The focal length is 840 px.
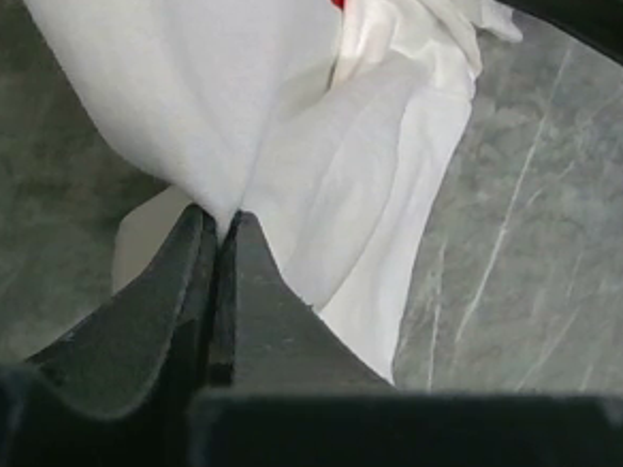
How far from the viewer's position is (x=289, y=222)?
23.7 cm

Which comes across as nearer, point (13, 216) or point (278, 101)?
point (13, 216)

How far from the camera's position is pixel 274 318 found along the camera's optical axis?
0.10 meters

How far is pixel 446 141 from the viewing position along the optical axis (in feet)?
1.10

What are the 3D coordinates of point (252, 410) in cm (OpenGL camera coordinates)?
(-0.2, -0.7, -3.4)

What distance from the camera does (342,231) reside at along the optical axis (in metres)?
0.27

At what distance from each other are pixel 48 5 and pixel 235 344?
9.6 centimetres

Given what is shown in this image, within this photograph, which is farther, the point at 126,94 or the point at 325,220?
the point at 325,220

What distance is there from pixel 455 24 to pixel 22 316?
7.43 inches

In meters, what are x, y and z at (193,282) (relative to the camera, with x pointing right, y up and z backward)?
(-0.015, -0.006, -0.108)

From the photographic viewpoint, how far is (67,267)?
240 millimetres

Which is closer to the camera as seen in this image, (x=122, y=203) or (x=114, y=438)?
(x=114, y=438)

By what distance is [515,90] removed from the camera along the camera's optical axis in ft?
1.27

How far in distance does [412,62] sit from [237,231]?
0.19 metres

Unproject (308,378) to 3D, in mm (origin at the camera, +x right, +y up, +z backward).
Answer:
(0, -13, -80)

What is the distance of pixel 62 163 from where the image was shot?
0.23 m

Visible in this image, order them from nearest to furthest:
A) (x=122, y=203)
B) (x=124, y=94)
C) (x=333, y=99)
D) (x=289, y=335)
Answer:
(x=289, y=335) < (x=124, y=94) < (x=122, y=203) < (x=333, y=99)

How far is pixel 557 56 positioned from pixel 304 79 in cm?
19.2

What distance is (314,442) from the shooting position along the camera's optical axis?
0.03m

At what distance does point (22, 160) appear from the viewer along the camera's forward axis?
224mm

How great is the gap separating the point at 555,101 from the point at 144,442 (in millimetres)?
390

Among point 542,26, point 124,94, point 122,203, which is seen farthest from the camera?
point 542,26

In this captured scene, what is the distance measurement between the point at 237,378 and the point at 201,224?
57 mm
